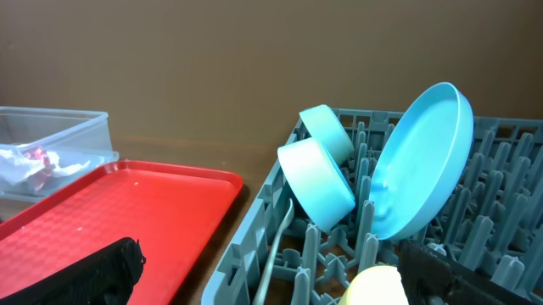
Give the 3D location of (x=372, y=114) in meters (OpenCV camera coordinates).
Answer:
(0.207, -0.074, 0.551)

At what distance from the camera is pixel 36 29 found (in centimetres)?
67.2

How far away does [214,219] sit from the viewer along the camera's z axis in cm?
40.6

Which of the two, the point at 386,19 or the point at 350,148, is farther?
the point at 386,19

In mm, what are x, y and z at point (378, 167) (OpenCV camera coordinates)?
(159, 23, 397)

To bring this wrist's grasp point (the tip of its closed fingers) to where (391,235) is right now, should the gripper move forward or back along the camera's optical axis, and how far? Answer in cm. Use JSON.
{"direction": "forward", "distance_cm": 16.3}

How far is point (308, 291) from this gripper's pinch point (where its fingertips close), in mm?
187

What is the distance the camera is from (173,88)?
650 millimetres

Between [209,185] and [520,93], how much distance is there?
22.94 inches

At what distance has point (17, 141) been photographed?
65.7 centimetres

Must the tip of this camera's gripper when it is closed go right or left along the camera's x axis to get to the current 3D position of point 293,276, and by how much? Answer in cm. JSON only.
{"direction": "right", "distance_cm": 2.7}

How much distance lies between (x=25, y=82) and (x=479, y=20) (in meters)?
1.067

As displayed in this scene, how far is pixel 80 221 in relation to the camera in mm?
406

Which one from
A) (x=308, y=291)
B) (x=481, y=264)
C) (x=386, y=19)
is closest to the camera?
(x=308, y=291)

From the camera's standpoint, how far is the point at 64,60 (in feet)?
2.264

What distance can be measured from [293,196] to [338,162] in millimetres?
121

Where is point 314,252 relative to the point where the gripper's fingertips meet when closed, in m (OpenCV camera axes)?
(0.042, 0.059, 0.160)

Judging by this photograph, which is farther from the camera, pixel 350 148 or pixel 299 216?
pixel 350 148

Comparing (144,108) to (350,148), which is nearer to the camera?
(350,148)

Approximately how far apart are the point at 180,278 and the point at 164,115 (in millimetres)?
484

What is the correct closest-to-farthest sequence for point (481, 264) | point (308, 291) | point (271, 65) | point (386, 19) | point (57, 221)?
point (308, 291) < point (481, 264) < point (57, 221) < point (386, 19) < point (271, 65)

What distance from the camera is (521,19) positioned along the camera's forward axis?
1.474ft

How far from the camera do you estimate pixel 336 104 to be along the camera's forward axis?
576 millimetres

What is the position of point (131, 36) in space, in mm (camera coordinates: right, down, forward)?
(-313, -261, 621)

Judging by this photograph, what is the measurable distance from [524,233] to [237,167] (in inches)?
17.46

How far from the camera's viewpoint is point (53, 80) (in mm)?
726

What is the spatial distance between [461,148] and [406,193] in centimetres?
12.1
